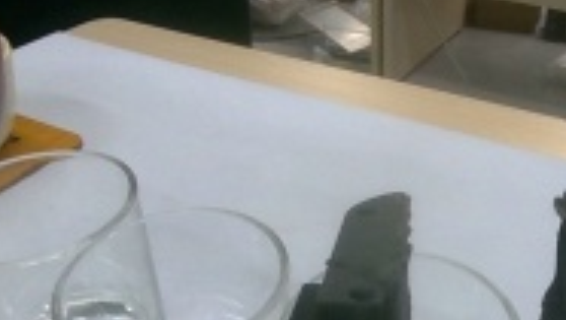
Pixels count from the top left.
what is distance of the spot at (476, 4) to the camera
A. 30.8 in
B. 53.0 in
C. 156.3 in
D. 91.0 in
D

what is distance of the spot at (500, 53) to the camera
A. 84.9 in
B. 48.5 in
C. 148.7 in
A

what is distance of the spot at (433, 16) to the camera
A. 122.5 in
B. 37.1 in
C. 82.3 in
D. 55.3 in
C

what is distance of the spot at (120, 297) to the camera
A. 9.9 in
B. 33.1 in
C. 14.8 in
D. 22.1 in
A

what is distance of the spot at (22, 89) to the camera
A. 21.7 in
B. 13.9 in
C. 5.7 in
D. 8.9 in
A

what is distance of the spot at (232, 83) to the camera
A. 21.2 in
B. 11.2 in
A

